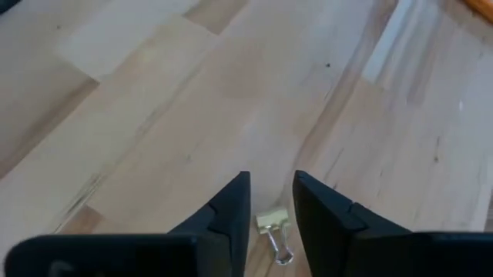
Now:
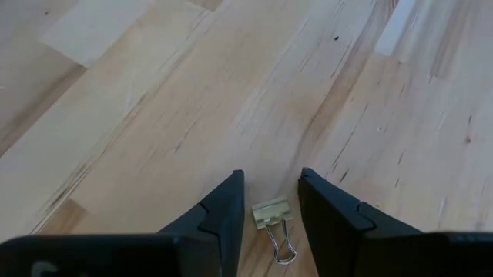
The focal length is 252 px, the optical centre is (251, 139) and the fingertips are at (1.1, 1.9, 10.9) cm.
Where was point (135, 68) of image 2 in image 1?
[146, 86]
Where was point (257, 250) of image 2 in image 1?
[259, 253]
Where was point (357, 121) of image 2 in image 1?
[345, 139]
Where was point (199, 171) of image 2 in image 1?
[207, 181]
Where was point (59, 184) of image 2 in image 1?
[76, 191]
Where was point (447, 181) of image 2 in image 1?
[418, 195]
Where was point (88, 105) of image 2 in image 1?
[102, 119]
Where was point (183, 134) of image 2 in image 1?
[193, 146]
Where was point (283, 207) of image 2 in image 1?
[282, 215]
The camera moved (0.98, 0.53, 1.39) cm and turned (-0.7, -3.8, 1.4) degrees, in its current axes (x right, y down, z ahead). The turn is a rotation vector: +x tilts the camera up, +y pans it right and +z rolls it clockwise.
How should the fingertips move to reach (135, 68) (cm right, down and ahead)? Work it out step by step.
Match in image 1: (146, 86)
Lens distortion: small
Corrected for the turn = (146, 86) rotated by (0.7, 3.8, -1.4) degrees = (164, 86)
Shift in x = 164 − 135 = 29 px
Pixels from centre = 164 − 251 = -87 px
Depth = (focal length × move right − pixels from centre × move ahead) / shift = (252 × 0.98 − (-87) × 1.39) / 29 = (246.96 − (-120.93)) / 29 = 367.89 / 29 = 12.7 cm
Right of the camera = (x − centre x) × depth / focal length = (135 − 251) × 12.7 / 252 = -5.8 cm
Down from the camera = (y − centre y) × depth / focal length = (68 − 139) × 12.7 / 252 = -3.6 cm
From the fingertips = (right, down, depth) − fingertips = (-5.8, -3.6, 12.7) − (1.1, 1.9, 10.9) = (-6.9, -5.5, 1.8) cm
Would the fingertips close on that exact spot? no
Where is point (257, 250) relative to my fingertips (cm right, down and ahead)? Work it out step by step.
Match in image 1: (259, 253)
Lens distortion: small
Corrected for the turn = (259, 253) rotated by (0.7, 3.8, -1.4) degrees = (278, 249)
Shift in x = 278 − 257 = 21 px
Pixels from centre = 278 − 251 = 27 px
Depth = (focal length × move right − pixels from centre × move ahead) / shift = (252 × 0.98 − 27 × 1.39) / 21 = (246.96 − 37.53) / 21 = 209.43 / 21 = 10.0 cm
Right of the camera = (x − centre x) × depth / focal length = (257 − 251) × 10.0 / 252 = 0.2 cm
Down from the camera = (y − centre y) × depth / focal length = (250 − 139) × 10.0 / 252 = 4.4 cm
From the fingertips = (right, down, depth) − fingertips = (0.2, 4.4, 10.0) − (1.1, 1.9, 10.9) = (-0.9, 2.5, -0.9) cm
Would the fingertips close on that exact spot? no
